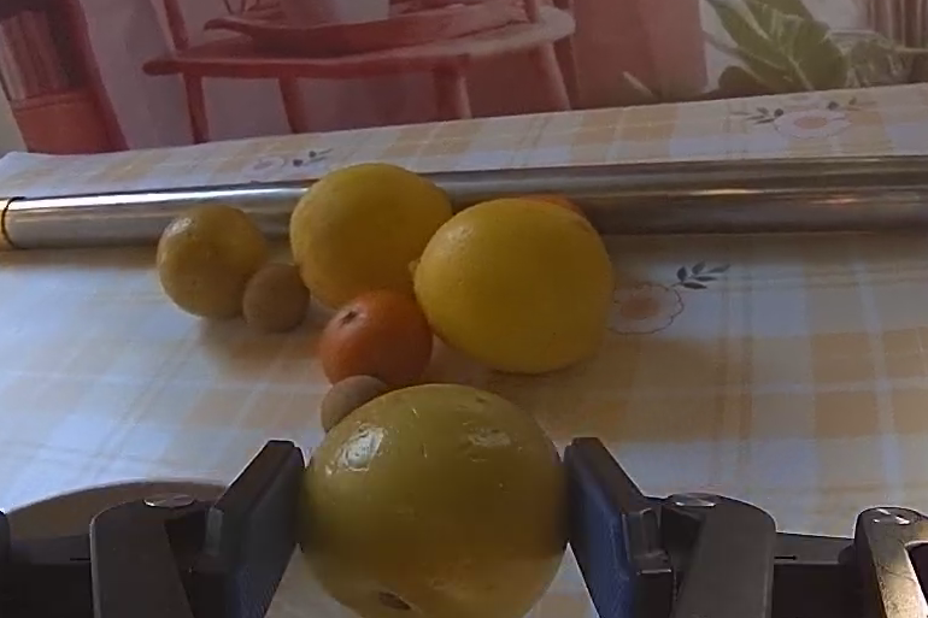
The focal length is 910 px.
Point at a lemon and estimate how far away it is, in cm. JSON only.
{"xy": [518, 278], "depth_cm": 26.7}
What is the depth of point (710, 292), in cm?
30.8
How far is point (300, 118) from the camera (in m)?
0.908
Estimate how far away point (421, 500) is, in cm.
12.1
